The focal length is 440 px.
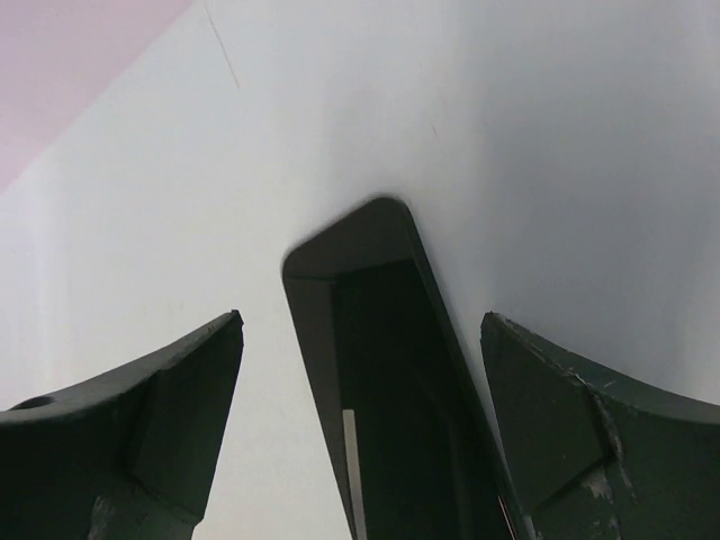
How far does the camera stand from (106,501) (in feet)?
0.24

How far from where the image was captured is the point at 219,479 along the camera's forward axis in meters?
0.24

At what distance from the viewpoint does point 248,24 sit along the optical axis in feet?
0.76

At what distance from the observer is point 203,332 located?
123mm

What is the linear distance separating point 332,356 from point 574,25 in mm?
147

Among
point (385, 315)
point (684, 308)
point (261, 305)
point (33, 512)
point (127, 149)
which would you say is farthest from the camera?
point (127, 149)

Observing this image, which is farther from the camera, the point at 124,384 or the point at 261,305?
the point at 261,305

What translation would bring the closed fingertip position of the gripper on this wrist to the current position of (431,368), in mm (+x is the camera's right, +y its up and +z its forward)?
(25, -18, 10)

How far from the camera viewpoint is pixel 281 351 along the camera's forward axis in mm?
214

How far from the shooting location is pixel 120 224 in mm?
319

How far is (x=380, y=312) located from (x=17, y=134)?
0.38 m

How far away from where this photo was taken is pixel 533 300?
0.14 m

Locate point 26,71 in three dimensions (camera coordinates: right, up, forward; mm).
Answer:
(-229, 136, 294)

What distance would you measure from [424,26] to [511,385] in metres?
0.13

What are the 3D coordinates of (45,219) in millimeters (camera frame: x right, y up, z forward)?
(-306, 51, 417)

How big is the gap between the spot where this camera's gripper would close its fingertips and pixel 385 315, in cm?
2.4

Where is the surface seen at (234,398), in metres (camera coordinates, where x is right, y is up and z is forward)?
(-0.070, -0.068, 0.237)

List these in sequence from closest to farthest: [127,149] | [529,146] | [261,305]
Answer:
1. [529,146]
2. [261,305]
3. [127,149]

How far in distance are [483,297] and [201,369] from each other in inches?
3.67

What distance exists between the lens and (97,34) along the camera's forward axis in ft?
0.90

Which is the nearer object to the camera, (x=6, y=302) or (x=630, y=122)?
(x=630, y=122)

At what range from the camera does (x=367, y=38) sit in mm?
183

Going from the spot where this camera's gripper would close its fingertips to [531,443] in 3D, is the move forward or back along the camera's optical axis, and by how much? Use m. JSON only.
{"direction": "back", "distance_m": 0.045}

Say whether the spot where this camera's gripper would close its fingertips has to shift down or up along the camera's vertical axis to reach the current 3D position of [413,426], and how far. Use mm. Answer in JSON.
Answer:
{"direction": "down", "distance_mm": 41}

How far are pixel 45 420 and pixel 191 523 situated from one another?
2.37 inches

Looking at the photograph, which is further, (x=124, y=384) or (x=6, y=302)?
(x=6, y=302)
